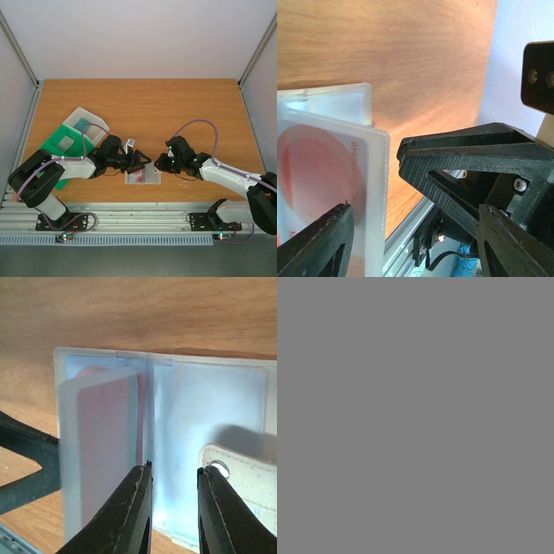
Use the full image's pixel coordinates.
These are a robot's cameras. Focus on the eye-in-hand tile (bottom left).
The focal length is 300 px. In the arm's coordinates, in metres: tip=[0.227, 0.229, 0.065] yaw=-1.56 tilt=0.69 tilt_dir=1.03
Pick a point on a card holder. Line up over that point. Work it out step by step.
Card holder: pixel (225, 395)
Spot straight below the gripper: (239, 440)
Offset right in the picture ≈ -0.008 m
Offset up in the picture ≈ 0.020 m
Picture right, in the arm's axes = (cos(yaw), sin(yaw)) = (cos(-1.56), sin(-1.56)) = (0.011, -1.000)
Picture up, in the arm's axes = (-sin(yaw), cos(yaw)) = (1.000, 0.011)
Move = offset right · picture right + offset up · picture up = -0.008 · (0.011, -1.000) + 0.020 · (1.000, 0.011) = (0.020, 0.008) m
Target = tip + move = (0.227, 0.229) + (0.020, 0.008) = (0.247, 0.237) m
Distance to move = √(0.020² + 0.008²) = 0.022 m
Lined up before the move (within 0.02 m)? 0.022 ≥ 0.02, so no
